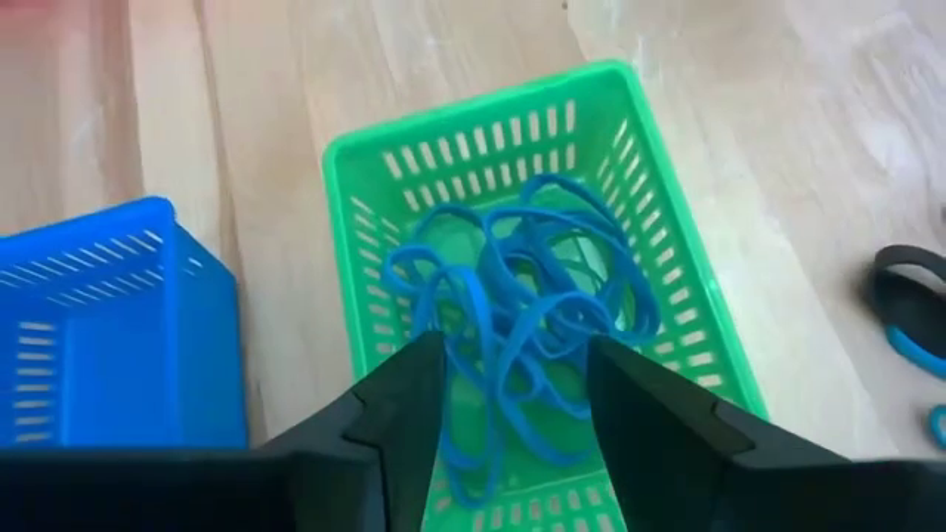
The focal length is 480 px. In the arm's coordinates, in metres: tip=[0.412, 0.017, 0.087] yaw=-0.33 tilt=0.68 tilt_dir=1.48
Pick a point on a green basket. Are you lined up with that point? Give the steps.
Green basket: pixel (566, 124)
Going straight down, the gripper lands at: (540, 372)
Offset right in the picture ~ 0.013 m
Offset up in the picture ~ 0.092 m
Picture right, in the arm's axes = (cos(yaw), sin(yaw)) = (cos(-0.33), sin(-0.33)) = (0.946, -0.324)
Picture up, in the arm's axes = (-sin(yaw), cos(yaw)) = (0.324, 0.946)
Move = offset right * picture right + offset up * picture up = 0.013 * (0.946, -0.324) + 0.092 * (0.324, 0.946) = (0.042, 0.083) m
New position = tip + move = (0.412, 0.017) + (0.042, 0.083) = (0.454, 0.100) m
Distance to move = sqrt(0.042**2 + 0.083**2) = 0.093 m
Lined up (within 0.02 m)? 0.093 >= 0.02, so no
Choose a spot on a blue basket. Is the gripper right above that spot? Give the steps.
Blue basket: pixel (123, 364)
Going straight down, the gripper lands at: (540, 372)
Offset right in the picture ~ -0.193 m
Offset up in the picture ~ 0.006 m
Picture right, in the arm's axes = (cos(yaw), sin(yaw)) = (cos(-0.33), sin(-0.33)) = (0.946, -0.324)
Picture up, in the arm's axes = (-sin(yaw), cos(yaw)) = (0.324, 0.946)
Move = offset right * picture right + offset up * picture up = -0.193 * (0.946, -0.324) + 0.006 * (0.324, 0.946) = (-0.181, 0.068) m
New position = tip + move = (0.412, 0.017) + (-0.181, 0.068) = (0.231, 0.085) m
Distance to move = sqrt((-0.181)**2 + 0.068**2) = 0.193 m
Lined up (within 0.02 m)? 0.193 >= 0.02, so no
